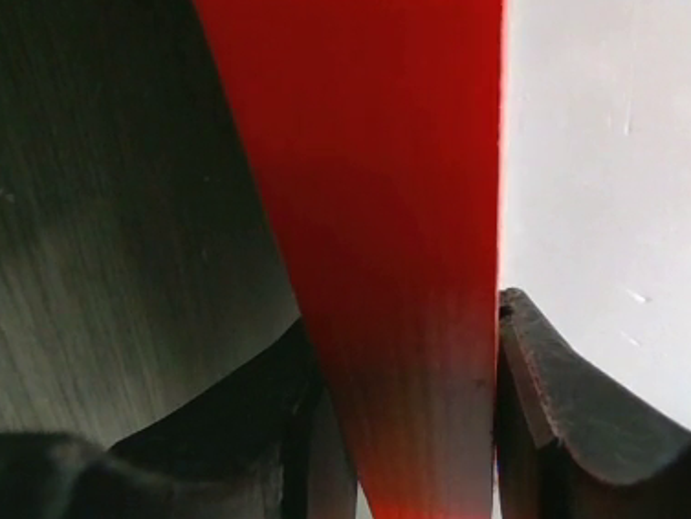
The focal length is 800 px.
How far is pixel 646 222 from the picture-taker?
0.562 meters

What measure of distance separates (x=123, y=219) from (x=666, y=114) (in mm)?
428

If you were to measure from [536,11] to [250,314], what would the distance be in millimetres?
347

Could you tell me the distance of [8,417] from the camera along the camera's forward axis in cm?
17.3

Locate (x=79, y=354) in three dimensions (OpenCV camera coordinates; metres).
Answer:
(-0.059, 0.021, 0.190)

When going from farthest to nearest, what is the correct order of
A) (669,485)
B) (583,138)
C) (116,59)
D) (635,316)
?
(635,316), (583,138), (116,59), (669,485)

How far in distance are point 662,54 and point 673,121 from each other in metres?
0.049

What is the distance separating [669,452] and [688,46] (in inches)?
19.15

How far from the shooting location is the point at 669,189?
0.542 m

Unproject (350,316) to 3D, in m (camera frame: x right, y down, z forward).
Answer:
(0.001, 0.006, 0.088)

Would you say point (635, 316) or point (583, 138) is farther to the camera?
point (635, 316)

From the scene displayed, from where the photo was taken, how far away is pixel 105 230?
0.623 feet

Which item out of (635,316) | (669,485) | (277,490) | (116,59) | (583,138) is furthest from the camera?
(635,316)

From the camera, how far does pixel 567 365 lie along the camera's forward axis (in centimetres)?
9.9

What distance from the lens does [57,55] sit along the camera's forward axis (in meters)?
0.167

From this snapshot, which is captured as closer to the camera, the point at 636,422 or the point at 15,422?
the point at 636,422

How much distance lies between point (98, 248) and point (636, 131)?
0.436 metres

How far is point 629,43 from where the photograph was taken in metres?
0.499

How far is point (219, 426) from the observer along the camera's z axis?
85mm

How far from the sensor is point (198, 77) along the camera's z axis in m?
0.214

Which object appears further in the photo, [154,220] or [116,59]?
[154,220]

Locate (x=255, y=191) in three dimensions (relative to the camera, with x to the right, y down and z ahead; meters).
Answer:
(-0.027, -0.021, 0.252)

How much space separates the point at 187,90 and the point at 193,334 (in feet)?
0.225
